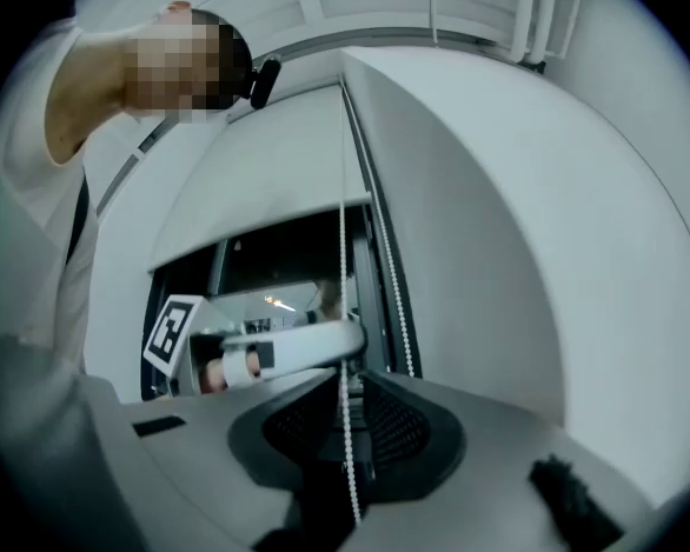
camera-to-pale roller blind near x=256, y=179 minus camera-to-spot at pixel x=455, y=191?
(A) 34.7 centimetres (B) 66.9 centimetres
(A)
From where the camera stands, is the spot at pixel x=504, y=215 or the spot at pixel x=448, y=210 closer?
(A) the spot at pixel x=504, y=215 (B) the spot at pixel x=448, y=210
(A)
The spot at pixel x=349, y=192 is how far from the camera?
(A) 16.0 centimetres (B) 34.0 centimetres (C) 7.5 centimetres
(B)
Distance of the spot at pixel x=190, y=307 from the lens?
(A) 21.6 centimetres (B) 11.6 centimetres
(B)
